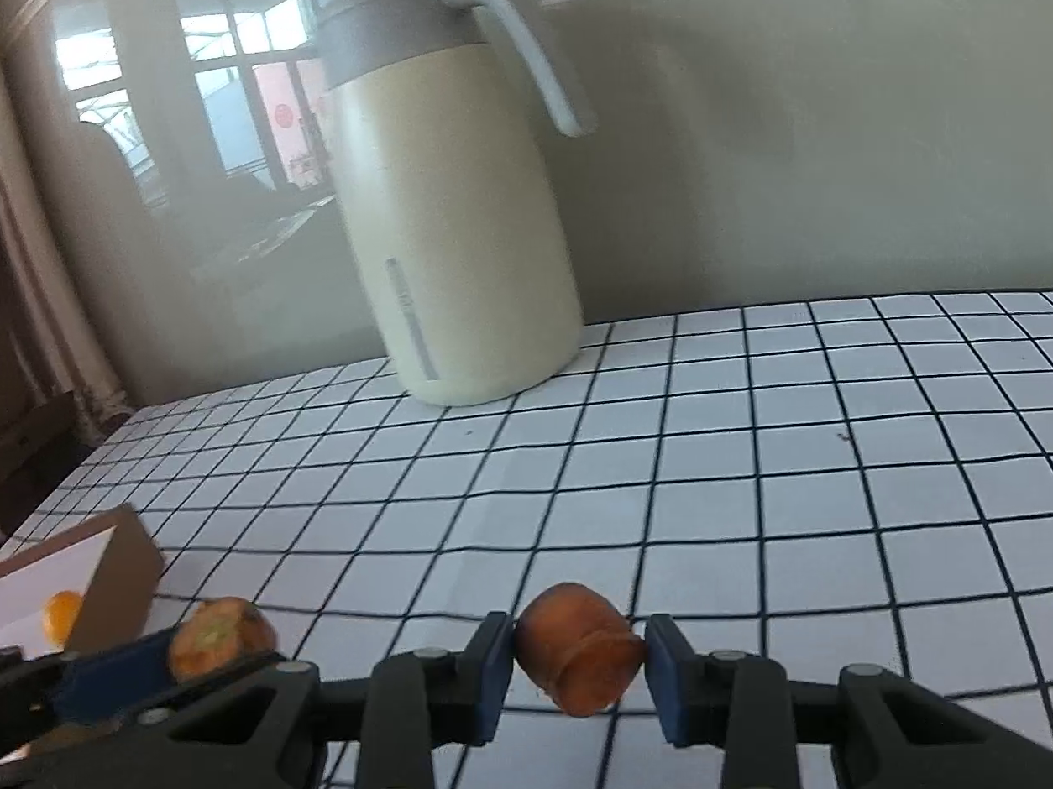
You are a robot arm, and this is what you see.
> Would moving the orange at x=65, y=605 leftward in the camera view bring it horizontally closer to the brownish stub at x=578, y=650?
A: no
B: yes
A
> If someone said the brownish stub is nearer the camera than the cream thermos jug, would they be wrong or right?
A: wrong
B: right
B
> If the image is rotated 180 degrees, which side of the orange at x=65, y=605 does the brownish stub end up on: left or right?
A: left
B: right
A
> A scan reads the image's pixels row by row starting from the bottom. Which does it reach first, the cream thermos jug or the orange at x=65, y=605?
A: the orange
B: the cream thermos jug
A
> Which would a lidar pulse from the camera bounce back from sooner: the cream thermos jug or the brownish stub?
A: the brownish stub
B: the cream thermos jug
A
